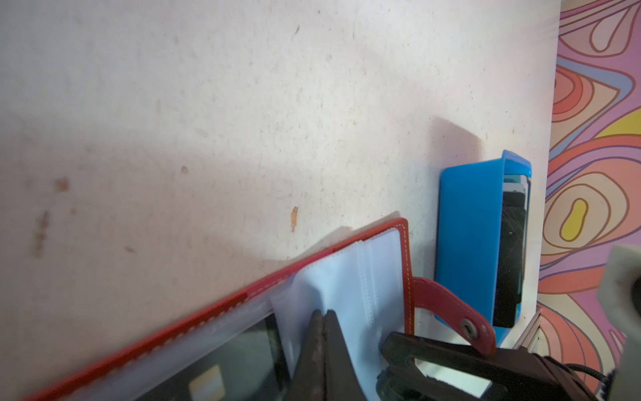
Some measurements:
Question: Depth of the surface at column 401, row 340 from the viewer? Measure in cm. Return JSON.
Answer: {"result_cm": 12}

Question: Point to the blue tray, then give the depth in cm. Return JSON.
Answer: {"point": [468, 243], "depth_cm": 15}

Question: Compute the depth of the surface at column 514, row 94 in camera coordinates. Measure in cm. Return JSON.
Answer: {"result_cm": 30}

